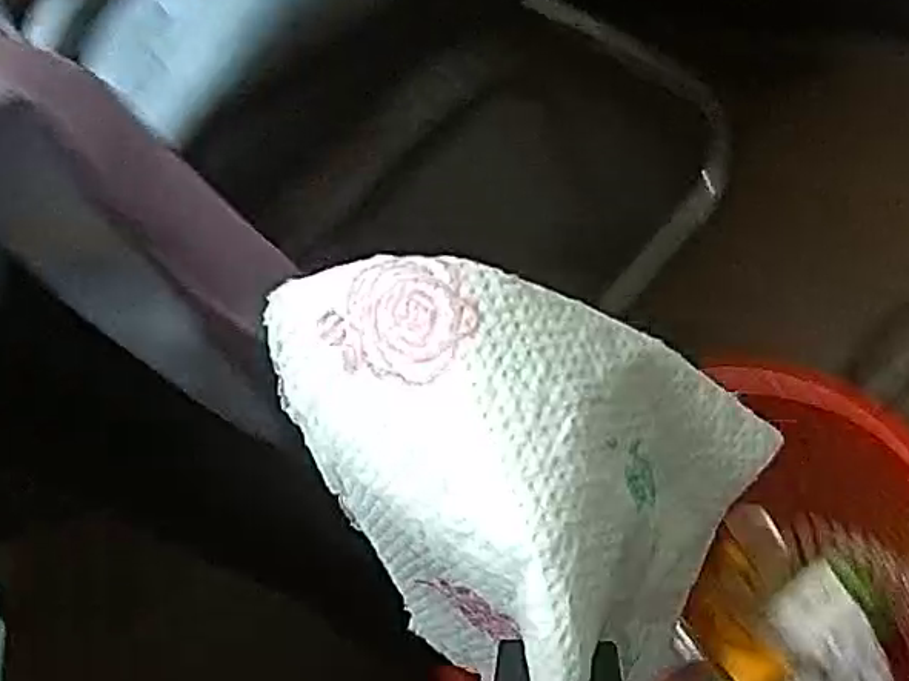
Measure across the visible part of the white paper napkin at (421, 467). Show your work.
True size ≈ 6.3 cm
Edges: (279, 381), (673, 622)
Size in the image = √((673 - 279)² + (622 - 381)²) = 462 px
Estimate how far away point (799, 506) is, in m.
0.446
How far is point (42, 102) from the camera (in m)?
0.181
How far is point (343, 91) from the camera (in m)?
0.595
